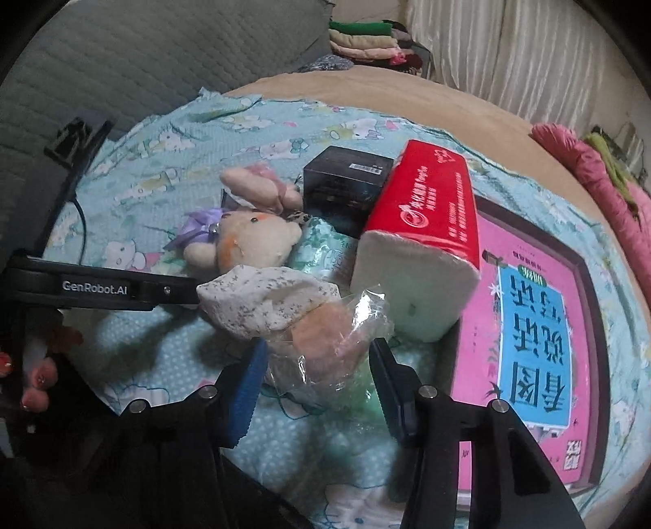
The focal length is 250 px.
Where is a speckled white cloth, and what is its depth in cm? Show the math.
Location: (268, 302)
Endpoints: (253, 267), (285, 330)
Span in the image = √((285 - 253)² + (330 - 267)²) = 71 px
Real span ≈ 3.7 cm
Distance from the camera = focal length × real span / span in the image = 250 × 3.7 / 71 = 13.0 cm
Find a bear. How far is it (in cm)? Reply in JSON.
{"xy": [252, 240], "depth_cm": 14.5}
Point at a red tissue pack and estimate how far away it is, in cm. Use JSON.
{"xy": [427, 228], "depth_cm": 13.0}
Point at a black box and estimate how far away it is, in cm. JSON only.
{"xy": [346, 179], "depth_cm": 20.7}
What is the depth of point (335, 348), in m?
0.114
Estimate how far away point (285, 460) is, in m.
0.129
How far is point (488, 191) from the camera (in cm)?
33.1
